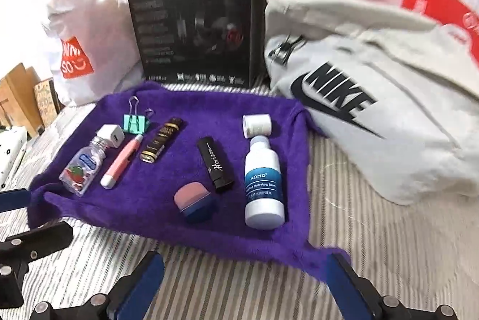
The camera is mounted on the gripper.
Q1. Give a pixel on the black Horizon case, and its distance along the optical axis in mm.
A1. (215, 164), 243 mm

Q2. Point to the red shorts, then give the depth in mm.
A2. I don't see the red shorts anywhere in the frame.

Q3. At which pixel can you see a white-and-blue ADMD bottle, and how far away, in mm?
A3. (263, 183), 201 mm

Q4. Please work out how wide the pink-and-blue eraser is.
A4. Best guess: 42 mm.

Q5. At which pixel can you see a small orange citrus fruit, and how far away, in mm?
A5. The camera can't see the small orange citrus fruit from here.

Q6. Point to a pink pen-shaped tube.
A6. (120, 161)

